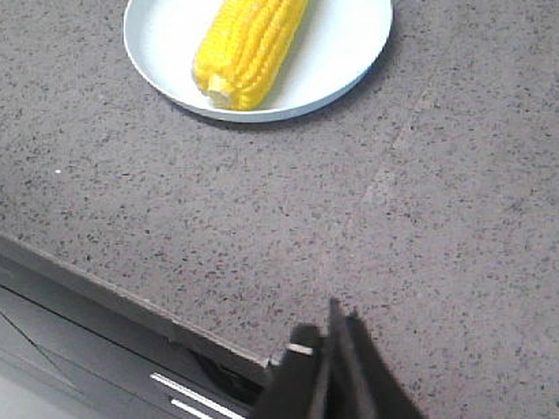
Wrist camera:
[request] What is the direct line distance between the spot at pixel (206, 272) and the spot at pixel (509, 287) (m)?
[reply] about 0.16 m
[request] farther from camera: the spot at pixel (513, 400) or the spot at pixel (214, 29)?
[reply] the spot at pixel (214, 29)
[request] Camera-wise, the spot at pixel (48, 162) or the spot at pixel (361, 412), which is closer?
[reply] the spot at pixel (361, 412)
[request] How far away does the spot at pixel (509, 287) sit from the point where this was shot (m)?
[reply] about 0.35 m
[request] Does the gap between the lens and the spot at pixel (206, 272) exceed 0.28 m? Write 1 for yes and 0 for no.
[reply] 1
